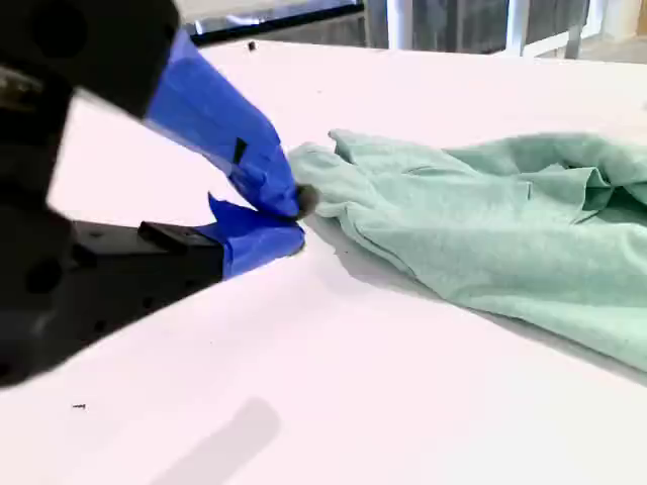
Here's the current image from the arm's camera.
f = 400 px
* **point 480,258 camera depth:** 132 millimeters.
* **lens-to-point 414,263 distance:** 147 millimeters.
* **camera range gap point 551,150 over point 334,424:** 73 millimeters.
* **point 342,400 depth value:** 115 millimeters.
* **Distance (point 334,424, point 551,150):** 157 millimeters.
* **distance from point 620,407 to point 558,314:** 28 millimeters.
* **lens-to-point 558,314 distance:** 119 millimeters.
* **3D dist point 342,400 to point 480,258:** 64 millimeters.
